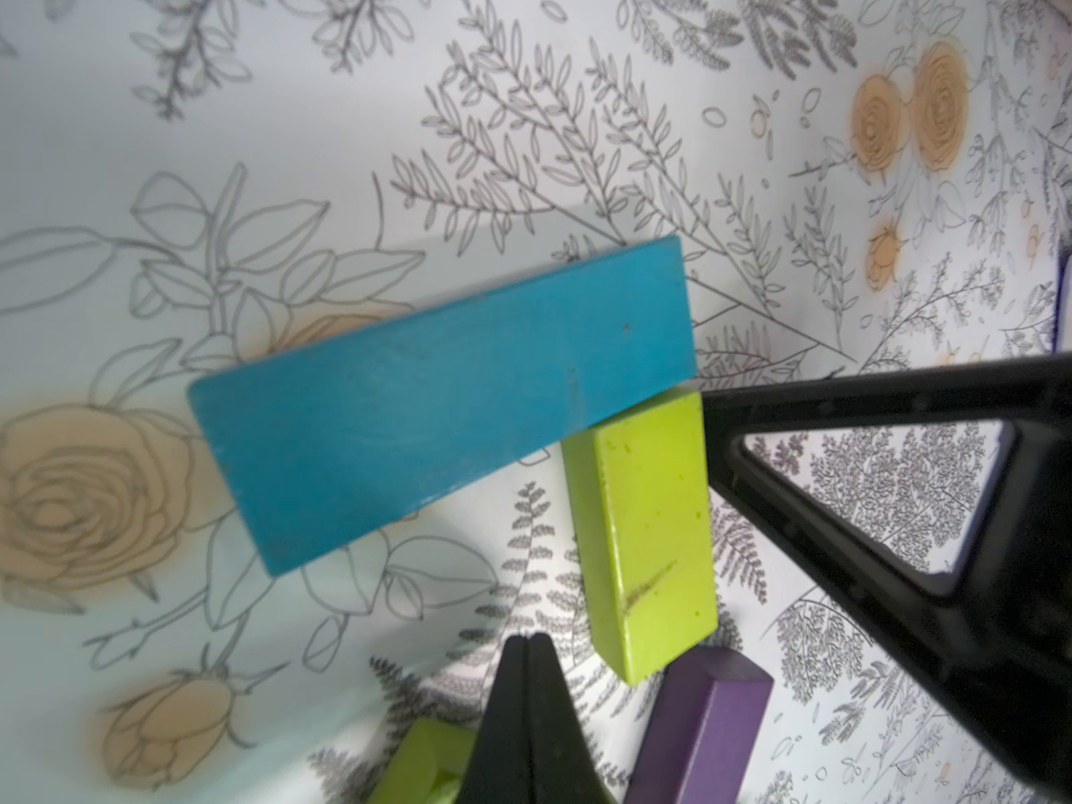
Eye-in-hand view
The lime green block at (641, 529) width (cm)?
Best guess: 3.2 cm.
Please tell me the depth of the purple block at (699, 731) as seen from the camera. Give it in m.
Depth: 0.118 m.
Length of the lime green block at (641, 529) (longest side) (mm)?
59 mm end to end.
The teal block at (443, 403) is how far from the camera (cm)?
I'd estimate 7.4 cm.
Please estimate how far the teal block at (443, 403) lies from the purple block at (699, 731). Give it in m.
0.110 m
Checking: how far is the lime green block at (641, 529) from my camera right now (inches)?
Close to 3.8 in.
